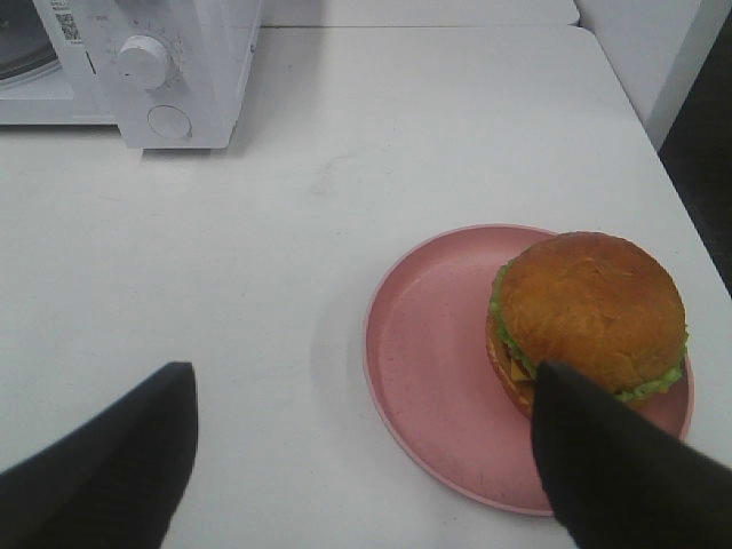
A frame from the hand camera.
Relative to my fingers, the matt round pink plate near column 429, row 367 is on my right.
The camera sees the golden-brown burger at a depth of 29.8 centimeters.
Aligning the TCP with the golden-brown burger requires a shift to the right.
